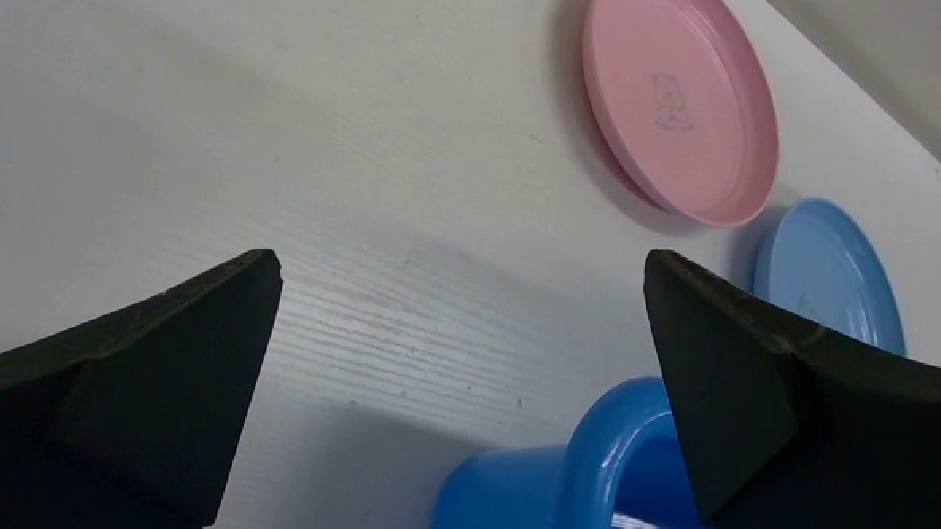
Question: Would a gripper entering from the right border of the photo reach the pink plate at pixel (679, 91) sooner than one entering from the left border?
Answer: Yes

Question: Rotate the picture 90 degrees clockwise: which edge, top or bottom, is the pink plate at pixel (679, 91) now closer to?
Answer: Bottom

